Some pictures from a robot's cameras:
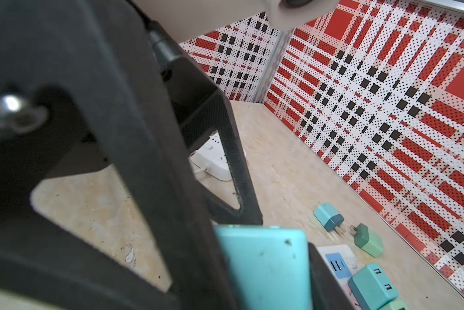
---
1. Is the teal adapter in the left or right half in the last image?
right
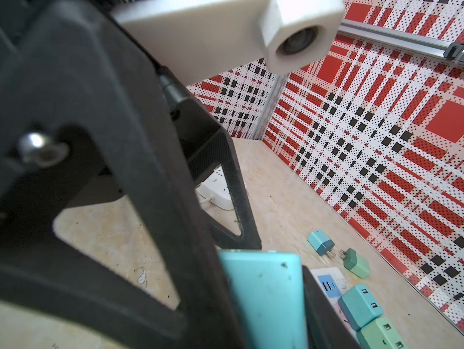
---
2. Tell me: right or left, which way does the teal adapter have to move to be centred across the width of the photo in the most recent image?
left
